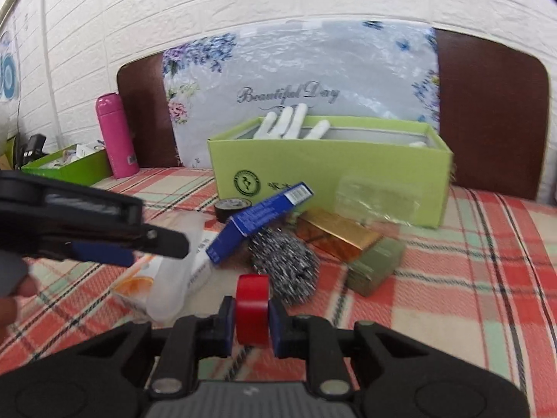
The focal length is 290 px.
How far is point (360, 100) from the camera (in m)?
0.372
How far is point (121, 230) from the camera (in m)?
0.127
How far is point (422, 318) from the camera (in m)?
0.181
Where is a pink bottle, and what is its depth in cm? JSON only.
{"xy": [109, 109], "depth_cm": 51.6}
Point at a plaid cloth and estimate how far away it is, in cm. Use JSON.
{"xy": [472, 289], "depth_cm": 19.1}
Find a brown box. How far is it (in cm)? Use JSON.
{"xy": [333, 233], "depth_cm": 25.0}
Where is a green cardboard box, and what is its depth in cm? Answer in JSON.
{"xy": [363, 162], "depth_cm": 26.6}
